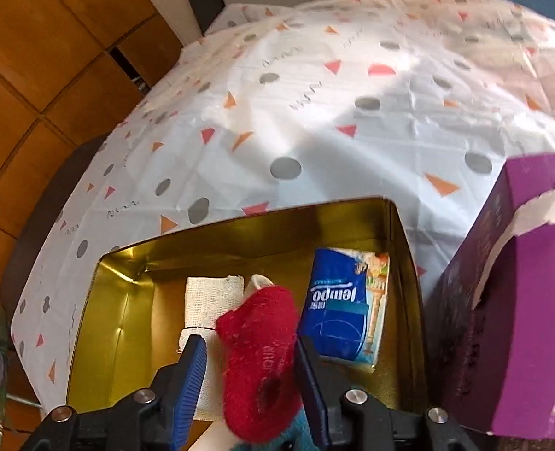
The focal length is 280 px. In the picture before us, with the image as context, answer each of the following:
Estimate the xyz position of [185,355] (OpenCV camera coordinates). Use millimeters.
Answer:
(-33, 47, 91)

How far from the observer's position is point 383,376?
15.7 centimetres

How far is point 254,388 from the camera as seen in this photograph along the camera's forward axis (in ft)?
0.385

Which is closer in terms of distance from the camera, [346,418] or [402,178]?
[346,418]

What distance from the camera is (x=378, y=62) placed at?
332 millimetres

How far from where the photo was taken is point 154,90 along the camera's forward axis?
0.666 meters

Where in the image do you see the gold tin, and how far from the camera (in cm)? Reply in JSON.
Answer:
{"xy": [400, 241], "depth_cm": 16.5}

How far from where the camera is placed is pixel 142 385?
208 mm

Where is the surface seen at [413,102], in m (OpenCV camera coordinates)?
(0.164, -0.151, 0.289)

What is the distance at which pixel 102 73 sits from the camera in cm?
84.9

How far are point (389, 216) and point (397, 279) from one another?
0.043 m

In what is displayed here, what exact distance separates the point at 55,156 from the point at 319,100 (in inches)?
36.36

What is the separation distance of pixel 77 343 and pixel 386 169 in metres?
0.330

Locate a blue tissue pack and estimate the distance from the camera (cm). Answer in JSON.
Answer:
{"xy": [341, 309], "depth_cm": 16.4}

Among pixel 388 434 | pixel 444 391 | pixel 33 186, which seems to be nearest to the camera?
pixel 388 434

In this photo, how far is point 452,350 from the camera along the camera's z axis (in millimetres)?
115

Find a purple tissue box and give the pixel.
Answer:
[541,295]

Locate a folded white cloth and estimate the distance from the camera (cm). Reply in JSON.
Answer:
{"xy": [210, 309], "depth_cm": 19.2}

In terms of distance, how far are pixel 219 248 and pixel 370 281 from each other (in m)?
0.130

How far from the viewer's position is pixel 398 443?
58mm

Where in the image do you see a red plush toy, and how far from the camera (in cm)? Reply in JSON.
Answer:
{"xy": [258, 364], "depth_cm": 12.4}

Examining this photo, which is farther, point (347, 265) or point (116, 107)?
point (116, 107)
